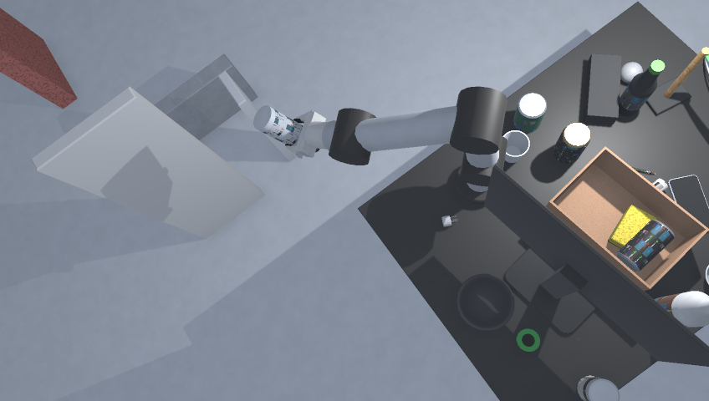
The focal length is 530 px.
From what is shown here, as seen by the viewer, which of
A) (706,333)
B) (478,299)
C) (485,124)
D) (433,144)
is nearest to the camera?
(485,124)

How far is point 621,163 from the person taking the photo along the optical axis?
132.7 centimetres

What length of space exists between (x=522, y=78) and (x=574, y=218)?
1003 mm

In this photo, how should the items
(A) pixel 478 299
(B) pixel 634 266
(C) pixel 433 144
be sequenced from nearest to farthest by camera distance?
(C) pixel 433 144, (B) pixel 634 266, (A) pixel 478 299

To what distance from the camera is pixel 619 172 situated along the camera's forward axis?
137.3 centimetres

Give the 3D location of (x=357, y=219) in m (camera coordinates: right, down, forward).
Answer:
(0.012, 0.078, 2.221)

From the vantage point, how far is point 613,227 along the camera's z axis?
1399mm

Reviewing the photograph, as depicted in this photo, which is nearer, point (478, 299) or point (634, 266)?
point (634, 266)

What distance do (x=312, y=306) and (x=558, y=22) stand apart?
158.5 centimetres

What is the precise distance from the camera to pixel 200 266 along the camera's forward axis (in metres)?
2.293

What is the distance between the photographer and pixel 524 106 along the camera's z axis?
141.1 centimetres

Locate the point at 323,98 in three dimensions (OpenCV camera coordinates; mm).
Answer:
(-136, -454, 2385)

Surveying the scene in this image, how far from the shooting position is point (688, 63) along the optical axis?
147.3 cm

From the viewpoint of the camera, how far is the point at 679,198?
1383mm

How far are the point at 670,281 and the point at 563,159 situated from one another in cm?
40.1

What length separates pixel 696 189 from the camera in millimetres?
1381

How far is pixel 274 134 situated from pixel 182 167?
1.754 feet

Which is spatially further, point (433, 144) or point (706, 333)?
point (706, 333)

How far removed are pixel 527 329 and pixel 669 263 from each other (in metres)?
0.368

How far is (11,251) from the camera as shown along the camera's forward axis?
2.475 metres

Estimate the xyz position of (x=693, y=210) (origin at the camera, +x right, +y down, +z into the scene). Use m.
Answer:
(0.869, 0.027, 1.369)

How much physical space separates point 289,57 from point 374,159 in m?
0.652

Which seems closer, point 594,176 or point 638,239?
point 638,239
